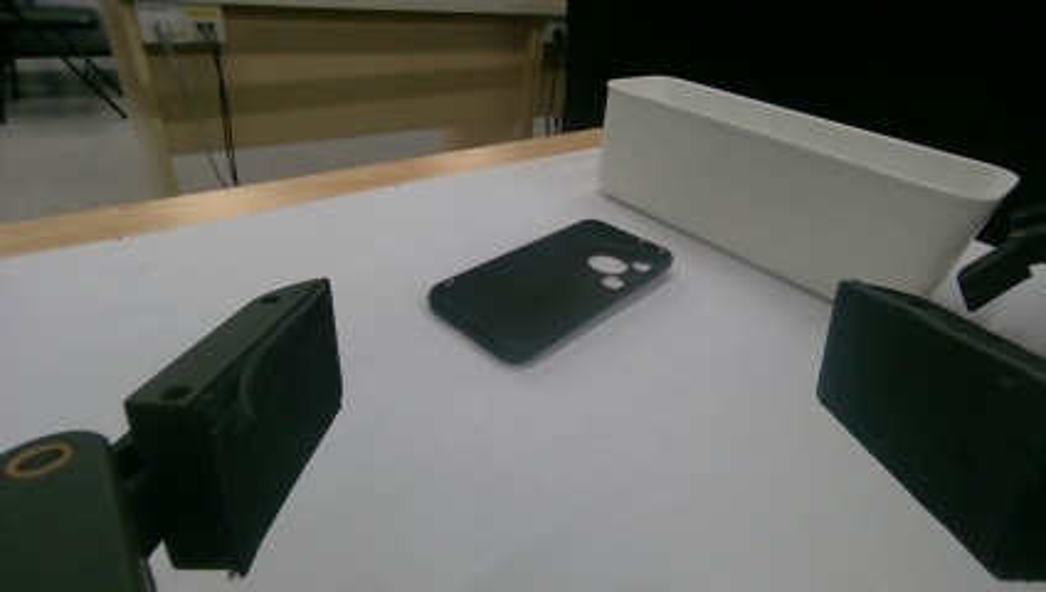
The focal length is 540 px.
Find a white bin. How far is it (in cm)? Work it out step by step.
Pixel: (832, 203)
Edge pixels: (603, 146), (966, 247)
Size in the image = sqrt((966 - 603)**2 + (247 - 146)**2) = 377 px
Physical size ~ 25.9 cm
Distance = focal length * physical size / size in the image = 540 * 25.9 / 377 = 37.1 cm
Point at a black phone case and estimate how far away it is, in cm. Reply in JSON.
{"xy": [521, 302], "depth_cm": 32.5}
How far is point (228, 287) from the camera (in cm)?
30.9
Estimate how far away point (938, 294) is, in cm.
39.3
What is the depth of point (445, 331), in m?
0.297
